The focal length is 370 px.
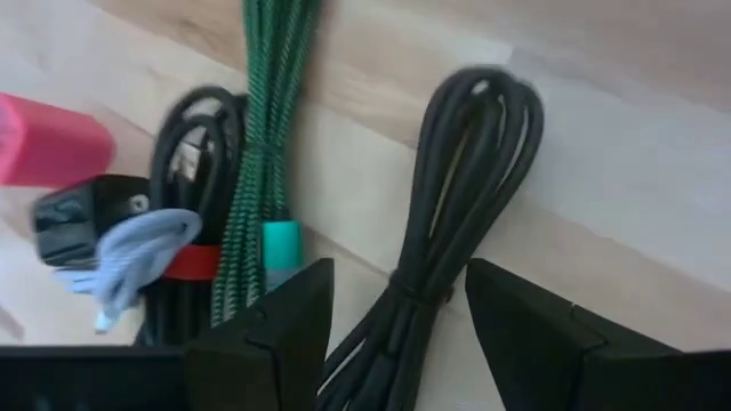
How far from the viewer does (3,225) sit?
21.7 centimetres

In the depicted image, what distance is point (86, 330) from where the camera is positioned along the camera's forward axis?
0.625 feet

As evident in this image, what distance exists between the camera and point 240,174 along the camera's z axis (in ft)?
0.470

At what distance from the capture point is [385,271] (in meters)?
0.135

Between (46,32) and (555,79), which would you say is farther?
(46,32)

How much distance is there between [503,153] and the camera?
10.5 cm

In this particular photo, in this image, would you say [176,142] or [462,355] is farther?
[176,142]

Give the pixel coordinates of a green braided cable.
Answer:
[268, 126]

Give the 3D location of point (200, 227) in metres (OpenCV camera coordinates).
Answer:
(-0.060, 0.007, 0.133)

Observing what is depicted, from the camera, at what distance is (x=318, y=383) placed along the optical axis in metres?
0.087

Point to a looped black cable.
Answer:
[458, 206]

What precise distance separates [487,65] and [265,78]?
8.1 cm

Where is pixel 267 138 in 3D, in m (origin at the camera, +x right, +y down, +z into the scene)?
(-0.038, -0.027, 0.141)

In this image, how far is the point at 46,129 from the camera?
0.158 meters

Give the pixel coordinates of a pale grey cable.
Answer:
(138,247)

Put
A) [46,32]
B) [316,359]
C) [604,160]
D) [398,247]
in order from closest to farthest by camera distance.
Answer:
[316,359], [604,160], [398,247], [46,32]

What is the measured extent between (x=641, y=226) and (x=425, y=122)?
7.1 centimetres

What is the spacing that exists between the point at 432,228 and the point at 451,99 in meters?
0.039

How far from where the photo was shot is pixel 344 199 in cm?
14.2

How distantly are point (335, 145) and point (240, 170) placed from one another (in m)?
0.038
